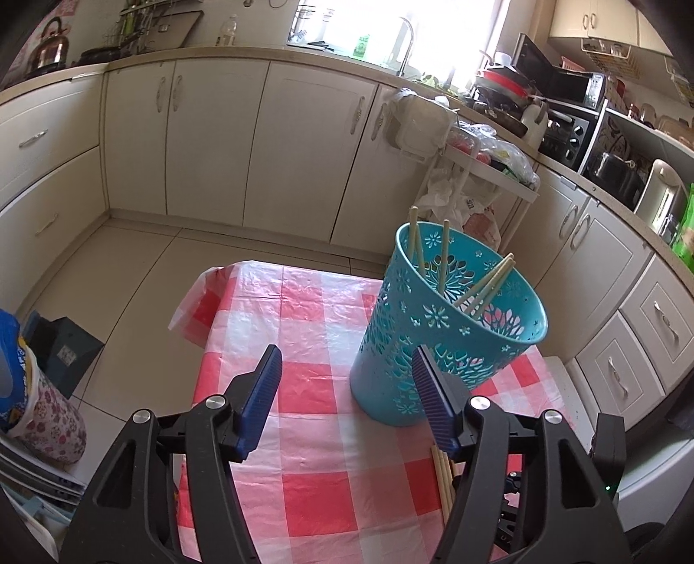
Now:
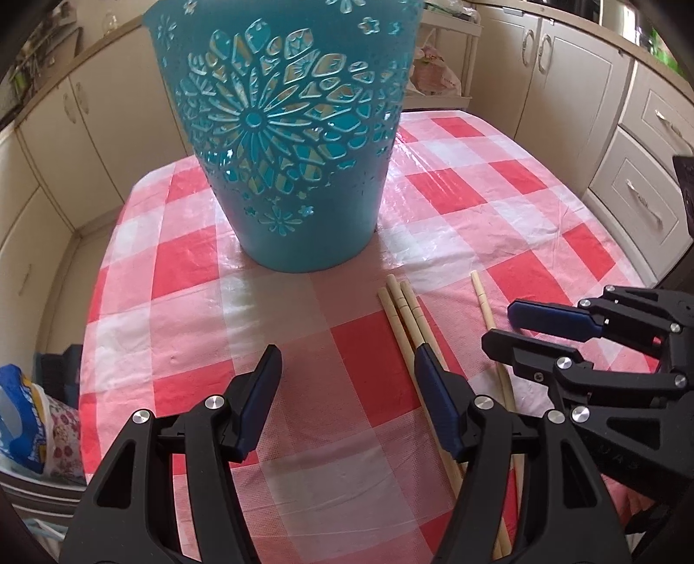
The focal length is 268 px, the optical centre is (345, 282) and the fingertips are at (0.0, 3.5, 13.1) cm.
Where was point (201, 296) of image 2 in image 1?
[322, 425]
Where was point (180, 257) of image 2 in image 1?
[301, 384]
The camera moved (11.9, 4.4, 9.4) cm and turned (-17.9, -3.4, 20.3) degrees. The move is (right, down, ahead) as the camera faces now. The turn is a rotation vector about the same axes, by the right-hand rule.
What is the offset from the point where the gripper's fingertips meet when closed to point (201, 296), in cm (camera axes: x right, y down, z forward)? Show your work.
Same point in image 1: (322, 425)
Lens distortion: too large to triangulate
Depth ~ 15.2 cm
Right of the camera ~ -9.1 cm
Down from the camera ~ 0.9 cm
Offset = (right, down, depth) - fingertips = (-9.1, 0.9, 15.2) - (0.0, 3.5, 13.1) = (-9.1, -2.6, 2.1) cm
Between the fingers? no
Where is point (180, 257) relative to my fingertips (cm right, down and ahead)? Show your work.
Same point in image 1: (301, 384)
Lens distortion: too large to triangulate
Depth ~ 17.1 cm
Right of the camera ~ -12.2 cm
Down from the camera ~ -1.8 cm
Offset = (right, down, depth) - fingertips = (-12.2, -1.8, 17.1) - (0.0, 3.5, 13.1) = (-12.2, -5.3, 4.0) cm
Between the fingers? no
